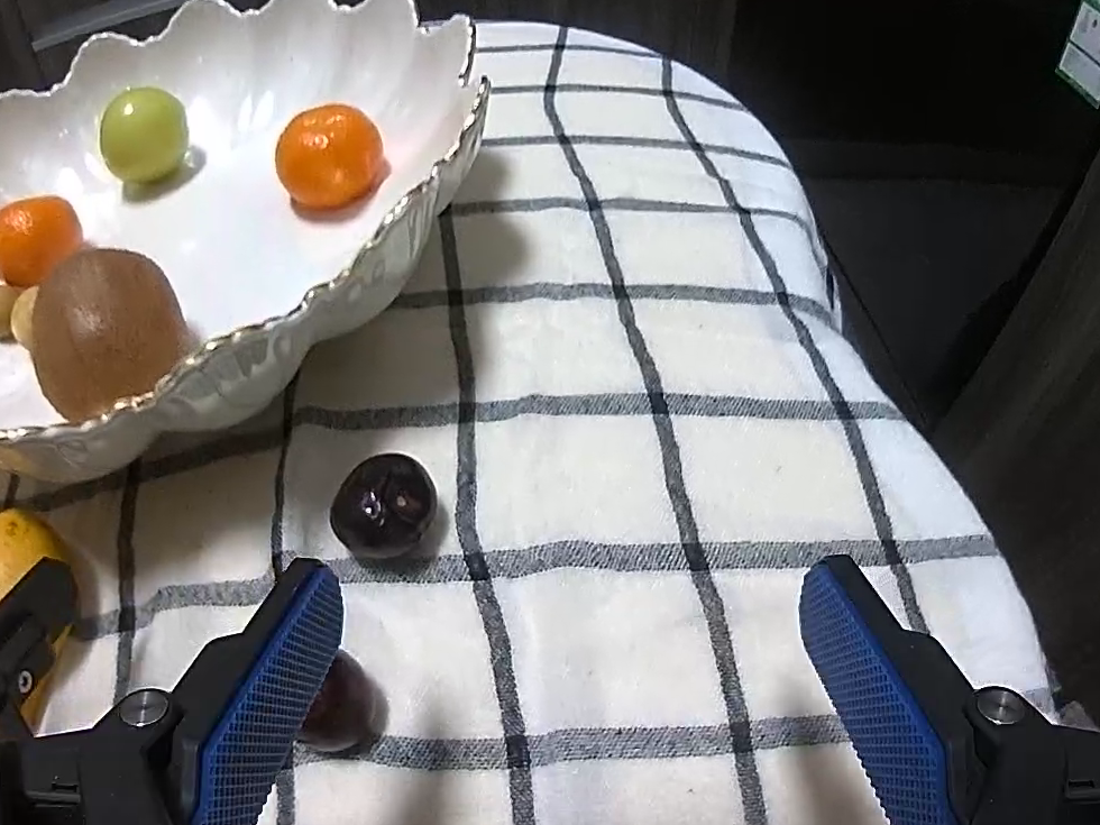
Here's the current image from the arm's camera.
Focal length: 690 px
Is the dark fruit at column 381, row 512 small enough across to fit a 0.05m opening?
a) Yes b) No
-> a
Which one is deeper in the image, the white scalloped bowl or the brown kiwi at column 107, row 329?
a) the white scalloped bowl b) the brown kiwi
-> a
